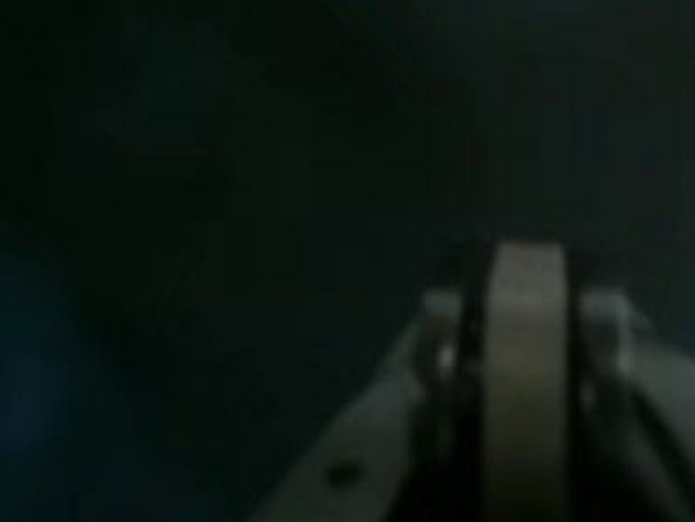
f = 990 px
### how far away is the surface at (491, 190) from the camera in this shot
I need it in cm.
21 centimeters.

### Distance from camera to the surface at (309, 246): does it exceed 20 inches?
No.

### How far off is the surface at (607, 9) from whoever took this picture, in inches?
8 inches.

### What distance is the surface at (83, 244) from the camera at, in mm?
253 millimeters.

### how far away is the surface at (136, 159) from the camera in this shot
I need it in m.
0.25 meters.

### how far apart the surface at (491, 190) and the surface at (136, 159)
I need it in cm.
9 centimeters.

